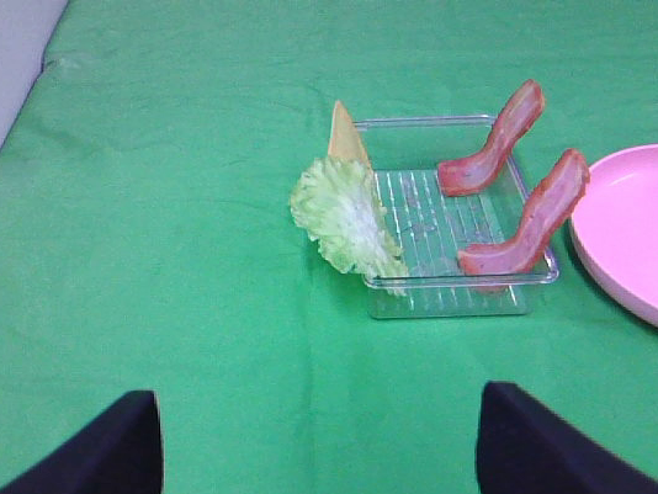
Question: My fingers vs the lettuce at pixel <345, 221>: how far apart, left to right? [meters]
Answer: 0.026 m right

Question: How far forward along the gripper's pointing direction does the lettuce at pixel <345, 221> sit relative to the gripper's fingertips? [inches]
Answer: ~12.5 in

